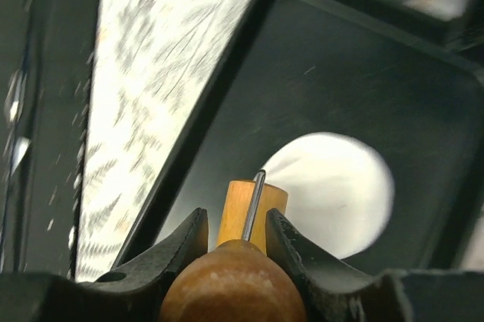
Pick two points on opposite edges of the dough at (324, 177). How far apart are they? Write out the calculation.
Actual size ≈ 10.2 cm
Edge pixels: (289, 143), (380, 233)
Apparent size = √((380 - 289)² + (233 - 143)²) = 128 px
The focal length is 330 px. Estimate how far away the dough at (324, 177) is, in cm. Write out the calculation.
Depth = focal length × actual size / apparent size = 330 × 10.2 / 128 = 26.3 cm
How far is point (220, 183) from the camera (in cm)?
28.5
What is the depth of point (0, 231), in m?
0.281
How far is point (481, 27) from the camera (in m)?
0.254
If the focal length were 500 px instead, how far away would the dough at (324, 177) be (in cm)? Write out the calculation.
Depth = focal length × actual size / apparent size = 500 × 10.2 / 128 = 39.8 cm
